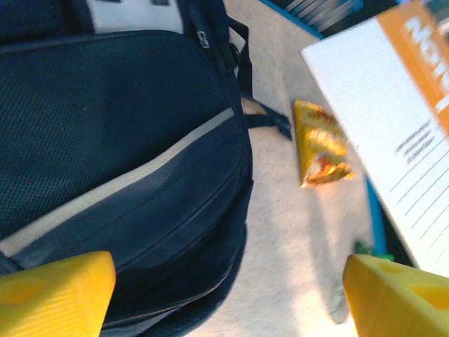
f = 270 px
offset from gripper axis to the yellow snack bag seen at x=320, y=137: Right 16 cm, down 9 cm
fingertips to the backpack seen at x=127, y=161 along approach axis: 11 cm
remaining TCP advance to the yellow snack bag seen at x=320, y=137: 38 cm
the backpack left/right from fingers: Left 7 cm
